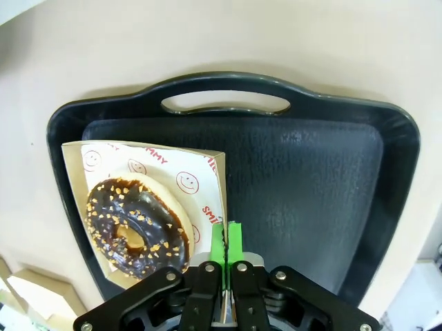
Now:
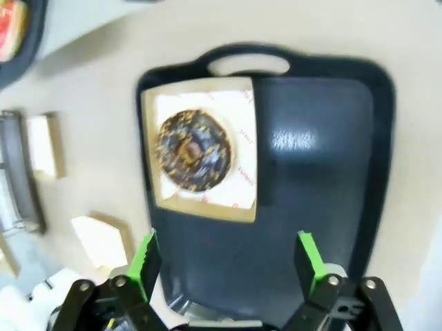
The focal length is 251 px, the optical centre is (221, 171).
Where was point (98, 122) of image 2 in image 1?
[7, 166]
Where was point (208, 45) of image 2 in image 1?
[156, 61]
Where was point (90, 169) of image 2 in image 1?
[10, 220]
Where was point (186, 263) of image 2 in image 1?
hidden
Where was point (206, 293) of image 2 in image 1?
out of view
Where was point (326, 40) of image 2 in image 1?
[338, 67]
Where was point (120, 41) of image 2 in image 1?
[19, 53]
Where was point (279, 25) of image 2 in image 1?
[273, 37]
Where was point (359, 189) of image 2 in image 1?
[352, 240]
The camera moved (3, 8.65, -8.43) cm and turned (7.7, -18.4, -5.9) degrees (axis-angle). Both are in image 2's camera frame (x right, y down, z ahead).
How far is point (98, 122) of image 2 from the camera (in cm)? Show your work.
In image 1: (7, 166)
Lens distortion: too large to triangulate
Depth by eye ≈ 37.0 cm
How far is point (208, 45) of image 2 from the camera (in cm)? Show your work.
In image 1: (156, 61)
Lens distortion: too large to triangulate
Depth by eye ≈ 26.1 cm
